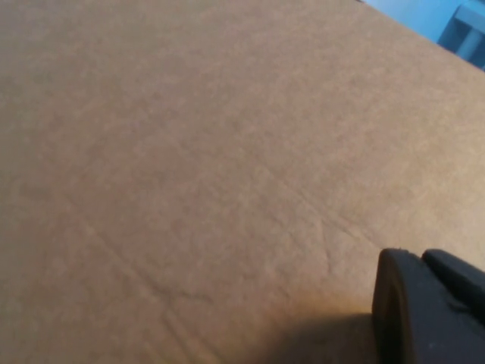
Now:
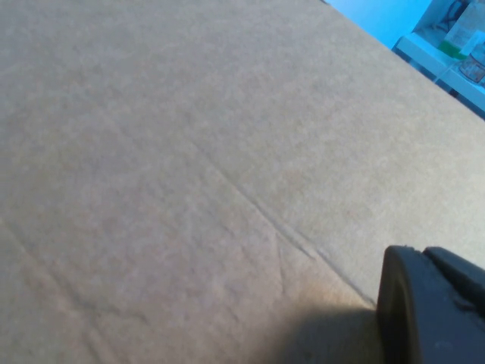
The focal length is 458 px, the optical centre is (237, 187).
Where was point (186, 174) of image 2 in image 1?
[238, 176]
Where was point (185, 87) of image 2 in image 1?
[231, 100]
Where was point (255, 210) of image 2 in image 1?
[300, 201]
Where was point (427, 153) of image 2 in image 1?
[470, 132]
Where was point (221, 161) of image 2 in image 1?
[268, 161]
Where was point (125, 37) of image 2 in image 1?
[177, 64]
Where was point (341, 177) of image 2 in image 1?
[381, 164]
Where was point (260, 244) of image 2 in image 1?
[307, 230]
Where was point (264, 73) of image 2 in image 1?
[303, 77]
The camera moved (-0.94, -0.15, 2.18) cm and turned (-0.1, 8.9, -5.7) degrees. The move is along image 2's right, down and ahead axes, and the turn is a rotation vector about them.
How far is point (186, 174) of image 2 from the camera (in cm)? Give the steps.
In image 1: (238, 176)
Lens distortion: small
Without the rotation = (238, 176) rotated by (0.1, -8.9, 5.7) degrees = (168, 172)
Shift in x = 168 - 186 = -18 px
Pixels from centre = 168 - 237 = -69 px
Depth = (focal length * move right - pixels from centre * move ahead) / shift = (458 * (-0.94) - (-69) * 2.18) / (-18) = (-430.52 - (-150.42)) / (-18) = -280.1 / (-18) = 15.6 cm
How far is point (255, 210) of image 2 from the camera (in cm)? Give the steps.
In image 1: (300, 201)
Lens distortion: small
Without the rotation = (300, 201) rotated by (0.1, -8.9, 5.7) degrees = (227, 203)
Shift in x = 227 - 255 = -28 px
Pixels from centre = 227 - 237 = -10 px
Depth = (focal length * move right - pixels from centre * move ahead) / shift = (458 * (-0.94) - (-10) * 2.18) / (-28) = (-430.52 - (-21.8)) / (-28) = -408.72 / (-28) = 14.6 cm
